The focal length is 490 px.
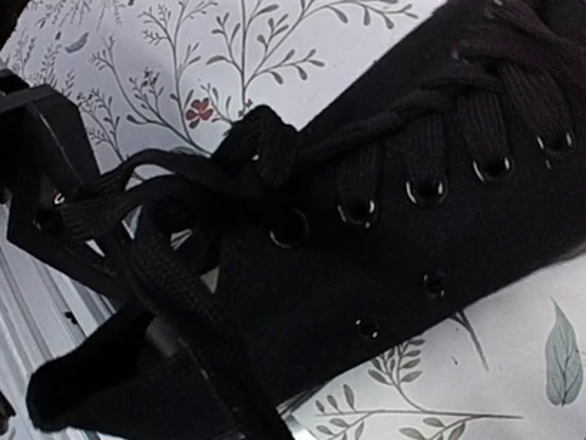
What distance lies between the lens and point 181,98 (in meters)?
0.233

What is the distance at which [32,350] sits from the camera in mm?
247

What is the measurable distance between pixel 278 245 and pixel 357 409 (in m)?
0.071

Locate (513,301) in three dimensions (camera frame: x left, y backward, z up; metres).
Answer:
(-0.068, -0.138, -0.025)

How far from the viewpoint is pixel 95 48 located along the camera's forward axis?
0.952 ft

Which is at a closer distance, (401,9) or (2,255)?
(401,9)

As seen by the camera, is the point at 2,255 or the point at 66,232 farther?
the point at 2,255

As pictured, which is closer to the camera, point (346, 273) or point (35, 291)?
point (346, 273)

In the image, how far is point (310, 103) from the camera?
0.193 meters

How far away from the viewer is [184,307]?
0.287 ft

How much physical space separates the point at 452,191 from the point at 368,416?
0.082m

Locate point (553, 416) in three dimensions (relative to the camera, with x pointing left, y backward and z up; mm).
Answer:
(-78, -123, -58)

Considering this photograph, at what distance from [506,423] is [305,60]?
15.8 centimetres

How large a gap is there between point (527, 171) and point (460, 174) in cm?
1.7

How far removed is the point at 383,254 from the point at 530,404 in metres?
0.069

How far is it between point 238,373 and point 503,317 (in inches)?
3.56

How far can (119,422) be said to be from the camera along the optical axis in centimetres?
12.8

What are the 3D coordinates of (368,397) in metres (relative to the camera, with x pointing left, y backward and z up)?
(-0.025, -0.153, -0.059)

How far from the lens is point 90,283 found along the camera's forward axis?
174 millimetres

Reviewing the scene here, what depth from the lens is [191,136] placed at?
0.222m

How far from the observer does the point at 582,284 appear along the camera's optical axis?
0.422 feet

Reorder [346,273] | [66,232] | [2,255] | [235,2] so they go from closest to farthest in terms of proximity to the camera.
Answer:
[346,273]
[66,232]
[235,2]
[2,255]

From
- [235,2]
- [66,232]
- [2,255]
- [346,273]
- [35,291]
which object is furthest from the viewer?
[2,255]
